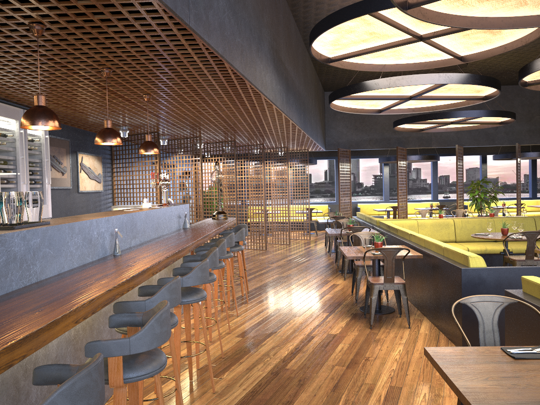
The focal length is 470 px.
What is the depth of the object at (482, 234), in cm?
745.3
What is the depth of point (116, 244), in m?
3.648
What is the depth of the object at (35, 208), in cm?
288.5
